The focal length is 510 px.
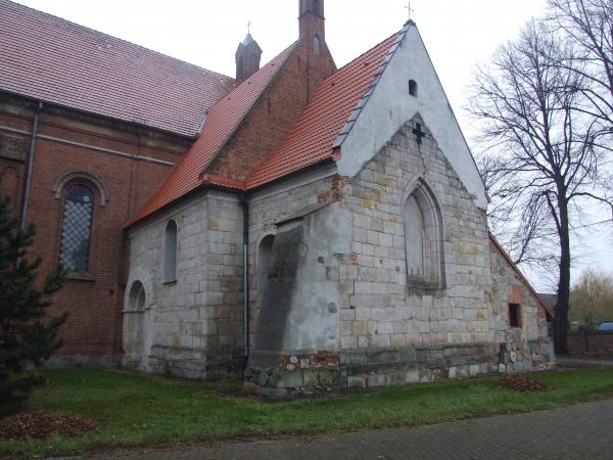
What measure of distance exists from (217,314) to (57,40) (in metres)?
13.7

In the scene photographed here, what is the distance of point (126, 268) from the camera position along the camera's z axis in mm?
17406

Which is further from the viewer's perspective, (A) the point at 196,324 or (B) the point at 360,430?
(A) the point at 196,324

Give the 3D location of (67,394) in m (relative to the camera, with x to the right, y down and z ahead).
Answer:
(-4.97, 3.41, 10.62)

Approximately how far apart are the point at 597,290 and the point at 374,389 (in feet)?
180

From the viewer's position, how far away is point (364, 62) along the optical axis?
1471 centimetres

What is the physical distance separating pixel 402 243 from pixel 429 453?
267 inches

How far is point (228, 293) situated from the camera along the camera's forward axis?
13109mm

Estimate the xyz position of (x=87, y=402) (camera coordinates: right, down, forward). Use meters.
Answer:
(-4.12, 3.24, 9.59)

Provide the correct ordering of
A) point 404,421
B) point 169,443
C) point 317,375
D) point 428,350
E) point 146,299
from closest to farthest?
point 169,443
point 404,421
point 317,375
point 428,350
point 146,299

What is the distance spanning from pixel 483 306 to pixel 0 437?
466 inches

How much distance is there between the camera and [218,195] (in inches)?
532

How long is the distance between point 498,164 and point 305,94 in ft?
39.6

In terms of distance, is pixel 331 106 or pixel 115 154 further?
pixel 115 154

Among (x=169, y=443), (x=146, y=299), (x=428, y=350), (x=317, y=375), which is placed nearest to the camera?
(x=169, y=443)

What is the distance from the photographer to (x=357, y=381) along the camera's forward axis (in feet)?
35.2

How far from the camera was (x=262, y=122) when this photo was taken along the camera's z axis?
1541cm

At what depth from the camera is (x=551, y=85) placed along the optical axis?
72.1ft

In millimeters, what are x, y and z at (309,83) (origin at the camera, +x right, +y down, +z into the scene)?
(87, -5013, 17453)

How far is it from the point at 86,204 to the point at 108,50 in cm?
744

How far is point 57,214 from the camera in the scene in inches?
653

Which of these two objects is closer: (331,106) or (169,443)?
(169,443)

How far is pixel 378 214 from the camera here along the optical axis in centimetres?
1209
